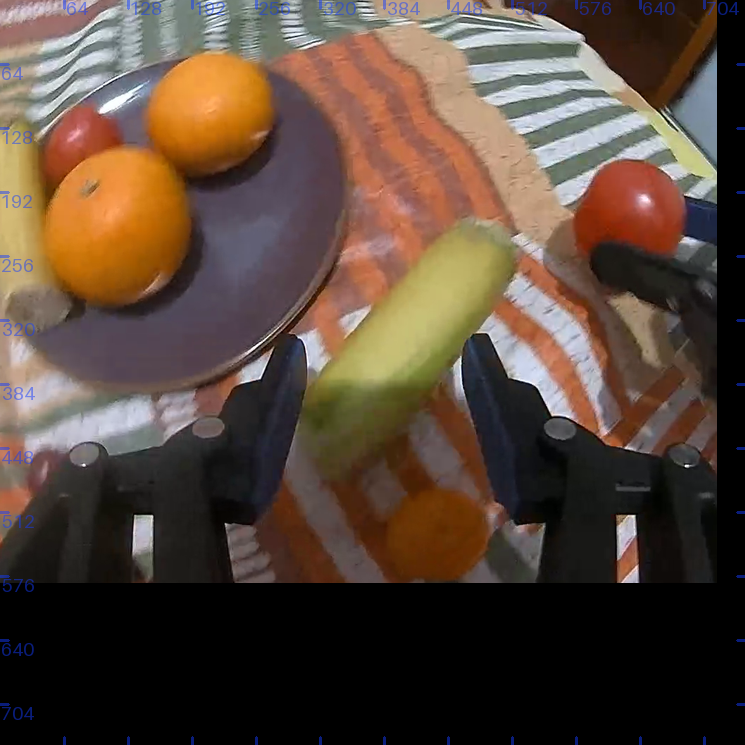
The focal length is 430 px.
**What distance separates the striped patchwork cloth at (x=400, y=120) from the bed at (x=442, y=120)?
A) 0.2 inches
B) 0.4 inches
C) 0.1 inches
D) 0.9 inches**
D

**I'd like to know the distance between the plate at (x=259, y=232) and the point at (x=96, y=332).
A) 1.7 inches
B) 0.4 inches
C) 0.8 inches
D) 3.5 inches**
D

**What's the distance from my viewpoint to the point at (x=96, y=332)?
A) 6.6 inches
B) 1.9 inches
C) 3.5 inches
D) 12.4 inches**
A

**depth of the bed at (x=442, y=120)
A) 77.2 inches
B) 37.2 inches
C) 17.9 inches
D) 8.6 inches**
D

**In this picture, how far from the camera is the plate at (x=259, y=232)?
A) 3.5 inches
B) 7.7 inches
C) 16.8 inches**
B

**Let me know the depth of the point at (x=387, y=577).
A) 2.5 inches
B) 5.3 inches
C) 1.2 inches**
B

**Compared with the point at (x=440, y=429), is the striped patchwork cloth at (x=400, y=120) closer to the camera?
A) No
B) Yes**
A

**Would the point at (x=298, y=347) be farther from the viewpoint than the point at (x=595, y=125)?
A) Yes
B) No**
B

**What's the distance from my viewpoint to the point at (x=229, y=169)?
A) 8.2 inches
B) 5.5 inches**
A

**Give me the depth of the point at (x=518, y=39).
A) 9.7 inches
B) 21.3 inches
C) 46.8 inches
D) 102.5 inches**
A

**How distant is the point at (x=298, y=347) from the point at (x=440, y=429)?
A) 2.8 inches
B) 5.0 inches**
A

